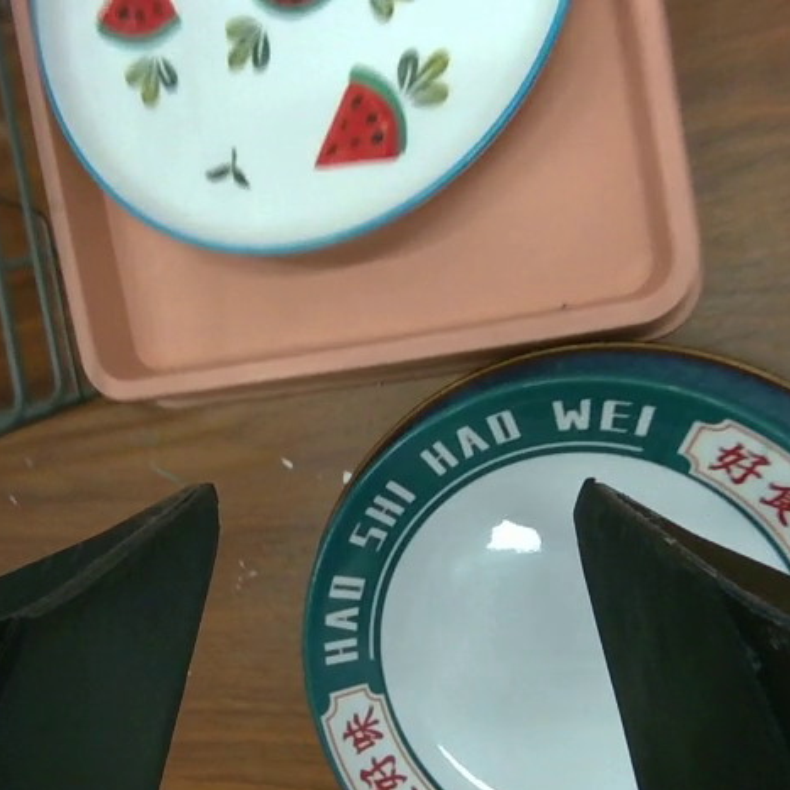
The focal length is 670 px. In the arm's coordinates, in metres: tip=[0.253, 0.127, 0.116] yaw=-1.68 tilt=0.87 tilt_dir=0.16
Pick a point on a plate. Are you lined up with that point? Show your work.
Plate: pixel (249, 126)
Going straight down, the gripper lands at: (470, 457)
Gap right in the image ~ -0.082 m
Gap up in the image ~ 0.120 m
Image right, in the arm's axes = (cos(yaw), sin(yaw)) = (cos(-1.68), sin(-1.68)) = (-0.109, -0.994)
Image up, in the arm's axes = (-sin(yaw), cos(yaw)) = (0.994, -0.109)
Move = gap right * image right + gap up * image up = -0.082 * (-0.109, -0.994) + 0.120 * (0.994, -0.109) = (0.128, 0.068) m
Goal = tip + move = (0.253, 0.127) + (0.128, 0.068) = (0.381, 0.195) m
Length of the move = sqrt(0.128**2 + 0.068**2) = 0.145 m
Lined up (within 0.02 m)? 0.145 >= 0.02, so no
